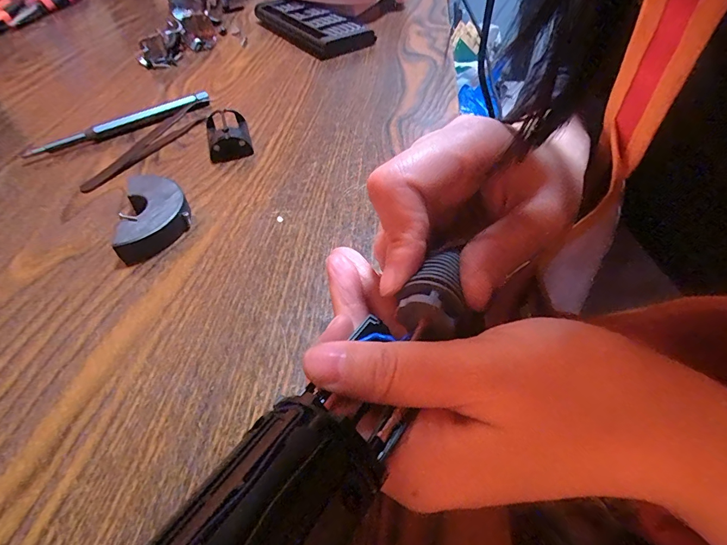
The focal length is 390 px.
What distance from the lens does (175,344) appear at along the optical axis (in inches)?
7.05

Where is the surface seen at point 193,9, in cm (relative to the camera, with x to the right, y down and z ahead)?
(-20.7, -32.1, 47.8)

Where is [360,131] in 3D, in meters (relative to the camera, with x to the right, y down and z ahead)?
(-0.002, -0.109, 0.302)

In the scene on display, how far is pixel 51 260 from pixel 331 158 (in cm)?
17.7

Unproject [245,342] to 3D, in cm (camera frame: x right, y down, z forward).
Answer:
(-5.4, 3.2, 17.9)

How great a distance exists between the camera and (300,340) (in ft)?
0.59

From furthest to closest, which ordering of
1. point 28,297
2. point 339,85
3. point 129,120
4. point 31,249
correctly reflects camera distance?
point 339,85
point 129,120
point 31,249
point 28,297

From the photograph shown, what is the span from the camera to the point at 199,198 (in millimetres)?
252

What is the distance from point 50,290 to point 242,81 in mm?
256

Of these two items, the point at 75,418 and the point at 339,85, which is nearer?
the point at 75,418

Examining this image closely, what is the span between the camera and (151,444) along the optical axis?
0.15 metres

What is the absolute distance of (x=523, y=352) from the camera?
0.10m

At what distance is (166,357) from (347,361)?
103mm

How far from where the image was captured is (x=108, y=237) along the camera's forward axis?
22.7 centimetres

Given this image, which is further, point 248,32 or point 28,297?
point 248,32

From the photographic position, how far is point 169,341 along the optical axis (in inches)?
7.10

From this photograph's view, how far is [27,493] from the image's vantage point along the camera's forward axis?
0.14 m

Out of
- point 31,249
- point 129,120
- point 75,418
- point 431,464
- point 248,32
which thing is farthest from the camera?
point 248,32

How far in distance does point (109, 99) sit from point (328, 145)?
228 millimetres

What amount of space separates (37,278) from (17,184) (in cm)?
10.2

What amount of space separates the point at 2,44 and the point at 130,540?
0.54 metres

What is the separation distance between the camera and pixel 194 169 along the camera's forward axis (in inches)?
10.79

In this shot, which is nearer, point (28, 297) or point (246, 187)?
point (28, 297)
